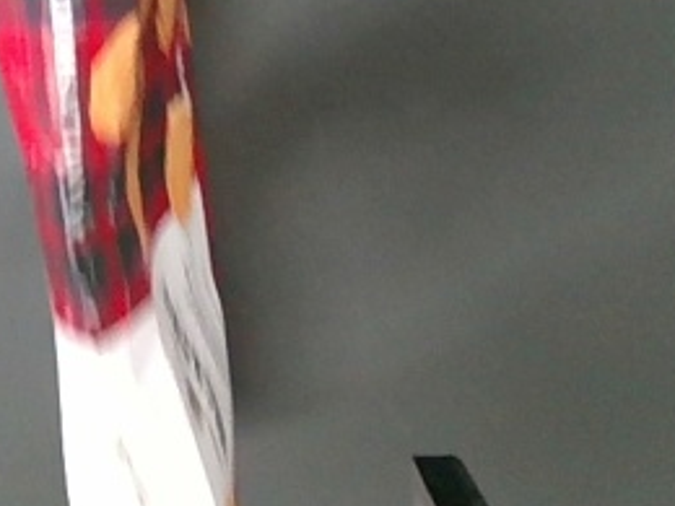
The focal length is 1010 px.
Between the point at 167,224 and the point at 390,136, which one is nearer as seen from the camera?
the point at 167,224

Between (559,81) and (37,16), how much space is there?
0.19 meters

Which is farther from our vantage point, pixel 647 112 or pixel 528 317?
pixel 528 317

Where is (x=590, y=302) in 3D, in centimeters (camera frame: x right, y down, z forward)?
(8.5, 1.6, 36.6)

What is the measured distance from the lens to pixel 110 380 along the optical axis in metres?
0.23

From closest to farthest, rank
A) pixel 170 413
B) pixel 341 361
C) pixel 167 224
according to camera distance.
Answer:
pixel 170 413
pixel 167 224
pixel 341 361

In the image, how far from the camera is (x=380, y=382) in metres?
0.37

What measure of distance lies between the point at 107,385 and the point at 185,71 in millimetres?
112

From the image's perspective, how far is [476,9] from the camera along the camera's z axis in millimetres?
317

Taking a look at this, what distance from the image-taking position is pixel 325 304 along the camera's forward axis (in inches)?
13.78

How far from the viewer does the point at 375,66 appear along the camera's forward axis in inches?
12.58

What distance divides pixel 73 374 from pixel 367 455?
17.0cm

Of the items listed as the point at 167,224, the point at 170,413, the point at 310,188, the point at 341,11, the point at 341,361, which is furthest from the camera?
the point at 341,361

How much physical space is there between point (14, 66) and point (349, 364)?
192 millimetres

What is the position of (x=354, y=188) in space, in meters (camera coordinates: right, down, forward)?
(0.005, -0.022, 0.335)

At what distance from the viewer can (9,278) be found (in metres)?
0.33

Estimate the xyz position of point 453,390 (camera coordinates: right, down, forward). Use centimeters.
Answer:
(3.9, 4.7, 37.1)

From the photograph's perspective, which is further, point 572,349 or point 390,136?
point 572,349

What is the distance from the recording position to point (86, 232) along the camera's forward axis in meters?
0.21

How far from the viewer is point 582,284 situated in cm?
36.2

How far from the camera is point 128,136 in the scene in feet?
0.71

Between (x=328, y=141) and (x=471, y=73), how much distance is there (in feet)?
0.16

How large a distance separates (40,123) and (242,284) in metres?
0.15
